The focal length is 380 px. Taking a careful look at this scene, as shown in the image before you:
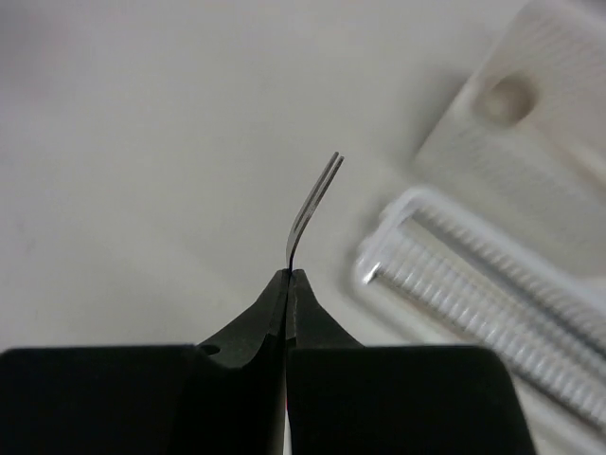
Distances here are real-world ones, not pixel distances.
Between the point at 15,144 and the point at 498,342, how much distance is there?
50.0cm

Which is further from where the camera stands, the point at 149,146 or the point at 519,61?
the point at 149,146

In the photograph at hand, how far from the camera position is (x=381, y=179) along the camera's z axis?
1.208ft

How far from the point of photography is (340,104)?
1.269ft

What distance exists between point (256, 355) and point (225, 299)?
0.921ft

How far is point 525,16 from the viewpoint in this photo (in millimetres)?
291

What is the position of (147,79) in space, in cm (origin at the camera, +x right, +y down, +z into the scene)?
(-16.6, -15.8, 39.0)

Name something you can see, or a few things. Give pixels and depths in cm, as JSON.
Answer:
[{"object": "small silver fork", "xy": [308, 212], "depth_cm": 35.7}, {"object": "ribbed white basket", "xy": [473, 284], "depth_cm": 34.2}]

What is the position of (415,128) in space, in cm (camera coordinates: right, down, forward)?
(11.3, -10.4, 38.1)

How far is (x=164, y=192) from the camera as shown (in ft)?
1.187

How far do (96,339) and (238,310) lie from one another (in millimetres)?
128

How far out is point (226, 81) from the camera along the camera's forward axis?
15.38 inches

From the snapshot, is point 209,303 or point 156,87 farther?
point 156,87

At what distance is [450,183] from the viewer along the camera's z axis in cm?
36.2

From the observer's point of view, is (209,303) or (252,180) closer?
(209,303)

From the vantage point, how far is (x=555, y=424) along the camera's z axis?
1.041 feet

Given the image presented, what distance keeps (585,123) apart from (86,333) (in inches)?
19.06

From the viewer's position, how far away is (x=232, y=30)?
40.5cm
